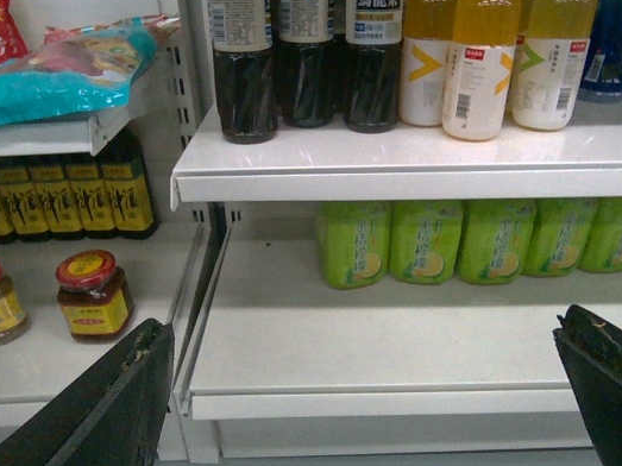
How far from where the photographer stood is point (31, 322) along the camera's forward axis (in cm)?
67.2

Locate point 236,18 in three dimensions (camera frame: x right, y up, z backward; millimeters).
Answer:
(-74, 211, -465)

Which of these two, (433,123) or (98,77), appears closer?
(98,77)

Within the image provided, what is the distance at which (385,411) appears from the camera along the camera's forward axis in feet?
1.89

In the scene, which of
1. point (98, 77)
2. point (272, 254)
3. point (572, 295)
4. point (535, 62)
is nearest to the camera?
point (98, 77)

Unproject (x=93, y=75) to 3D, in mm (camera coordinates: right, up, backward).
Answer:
(-202, 147, -443)

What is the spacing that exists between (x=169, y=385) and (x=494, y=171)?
0.42 meters

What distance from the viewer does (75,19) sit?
708mm

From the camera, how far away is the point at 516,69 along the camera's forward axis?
53.7cm

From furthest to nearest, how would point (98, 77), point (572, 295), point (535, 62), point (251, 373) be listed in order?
point (572, 295), point (251, 373), point (535, 62), point (98, 77)

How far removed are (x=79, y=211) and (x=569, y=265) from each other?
31.22 inches

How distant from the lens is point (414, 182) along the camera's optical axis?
0.47m

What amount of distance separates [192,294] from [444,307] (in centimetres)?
37.2

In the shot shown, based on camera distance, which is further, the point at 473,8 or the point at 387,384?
the point at 387,384

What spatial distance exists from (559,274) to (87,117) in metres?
0.67

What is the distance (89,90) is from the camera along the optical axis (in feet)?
1.36

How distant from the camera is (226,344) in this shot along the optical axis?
64.0 cm

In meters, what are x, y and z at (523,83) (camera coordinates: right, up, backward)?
(0.241, 0.170, -0.534)

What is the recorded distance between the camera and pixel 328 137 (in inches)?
21.50

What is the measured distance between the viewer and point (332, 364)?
0.61 m

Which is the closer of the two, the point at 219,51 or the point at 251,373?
the point at 219,51

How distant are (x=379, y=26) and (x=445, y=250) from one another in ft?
1.08

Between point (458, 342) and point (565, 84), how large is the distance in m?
0.34
